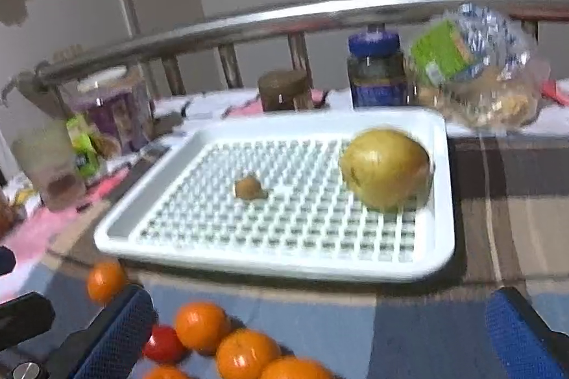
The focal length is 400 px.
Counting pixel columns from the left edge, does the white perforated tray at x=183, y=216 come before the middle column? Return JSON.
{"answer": "yes"}
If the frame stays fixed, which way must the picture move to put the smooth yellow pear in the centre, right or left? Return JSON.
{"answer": "left"}
